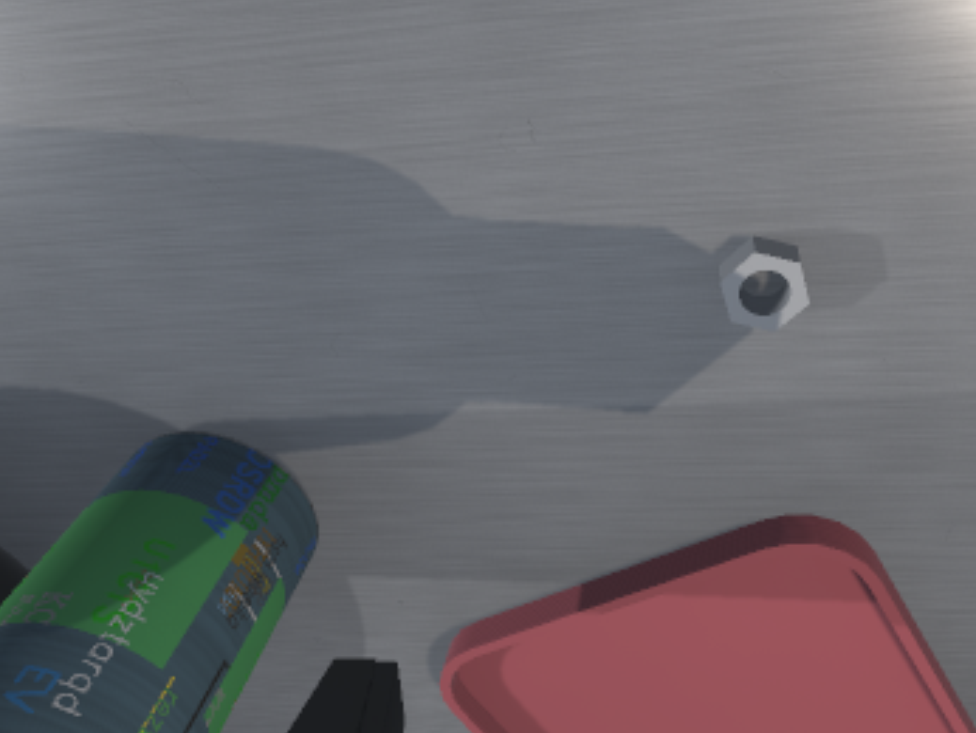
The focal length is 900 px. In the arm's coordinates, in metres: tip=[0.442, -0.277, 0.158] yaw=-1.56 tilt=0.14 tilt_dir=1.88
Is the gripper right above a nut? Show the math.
Nut: pixel (763, 305)
Spot straight below the gripper: (756, 270)
Offset right in the image: about 0.001 m
Offset up in the image: about -0.005 m
Image right, in the arm's axes = (cos(yaw), sin(yaw)) = (cos(-1.56), sin(-1.56)) = (0.011, -1.000)
Image up, in the arm's axes = (-sin(yaw), cos(yaw)) = (1.000, 0.011)
Move = offset right * image right + offset up * image up = 0.001 * (0.011, -1.000) + (-0.005) * (1.000, 0.011) = (-0.005, -0.001) m
Goal = tip + move = (0.442, -0.277) + (-0.005, -0.001) = (0.437, -0.278) m
Length of the move = sqrt((-0.005)^2 + (-0.001)^2) = 0.005 m
Lined up (within 0.02 m)? 0.005 < 0.02, so yes
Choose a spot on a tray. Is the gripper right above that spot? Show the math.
Tray: pixel (740, 725)
Spot straight below the gripper: (756, 270)
Offset right in the image: about 0.013 m
Offset up in the image: about -0.145 m
Image right, in the arm's axes = (cos(yaw), sin(yaw)) = (cos(-1.56), sin(-1.56)) = (0.011, -1.000)
Image up, in the arm's axes = (-sin(yaw), cos(yaw)) = (1.000, 0.011)
Move = offset right * image right + offset up * image up = 0.013 * (0.011, -1.000) + (-0.145) * (1.000, 0.011) = (-0.145, -0.015) m
Goal = tip + move = (0.442, -0.277) + (-0.145, -0.015) = (0.297, -0.292) m
Length of the move = sqrt((-0.145)^2 + (-0.015)^2) = 0.146 m
Lined up (within 0.02 m)? 0.146 >= 0.02, so no
